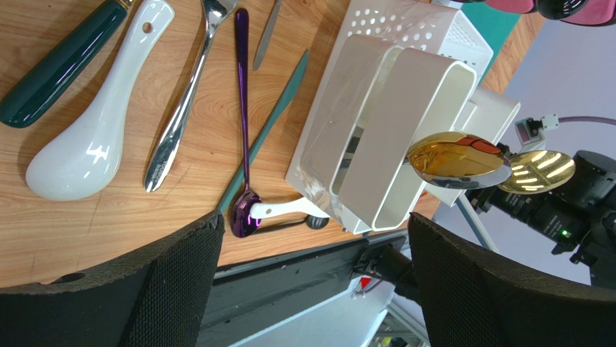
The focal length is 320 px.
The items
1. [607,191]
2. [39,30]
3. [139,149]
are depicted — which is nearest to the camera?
[39,30]

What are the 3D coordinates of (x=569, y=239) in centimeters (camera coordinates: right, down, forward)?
(33.5, 8.4, 40.0)

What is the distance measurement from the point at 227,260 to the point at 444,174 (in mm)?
253

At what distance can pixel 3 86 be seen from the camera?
165 millimetres

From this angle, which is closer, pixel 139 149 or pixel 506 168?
pixel 506 168

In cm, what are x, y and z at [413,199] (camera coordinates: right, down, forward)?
(8.3, 2.1, 25.2)

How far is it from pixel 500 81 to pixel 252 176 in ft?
2.152

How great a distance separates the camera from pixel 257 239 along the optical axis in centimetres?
37.3

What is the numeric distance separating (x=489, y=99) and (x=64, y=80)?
348mm

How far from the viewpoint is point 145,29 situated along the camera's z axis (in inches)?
7.65

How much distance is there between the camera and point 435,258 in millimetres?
111

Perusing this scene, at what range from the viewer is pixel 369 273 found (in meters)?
0.633

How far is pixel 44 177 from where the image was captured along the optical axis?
18.5cm

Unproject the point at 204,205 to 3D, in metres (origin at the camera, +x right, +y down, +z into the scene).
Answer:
(-0.093, 0.029, 0.293)

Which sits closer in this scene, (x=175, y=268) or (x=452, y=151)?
(x=175, y=268)

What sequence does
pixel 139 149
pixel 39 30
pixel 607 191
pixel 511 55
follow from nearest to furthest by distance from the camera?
pixel 39 30, pixel 139 149, pixel 607 191, pixel 511 55

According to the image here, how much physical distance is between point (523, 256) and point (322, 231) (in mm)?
601

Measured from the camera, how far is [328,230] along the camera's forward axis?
19.03 inches

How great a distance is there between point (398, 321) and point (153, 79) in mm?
1009

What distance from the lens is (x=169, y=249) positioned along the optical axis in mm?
96

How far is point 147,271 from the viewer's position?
8.2 cm

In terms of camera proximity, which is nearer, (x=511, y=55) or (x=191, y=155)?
(x=191, y=155)

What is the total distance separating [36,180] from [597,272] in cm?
54.8
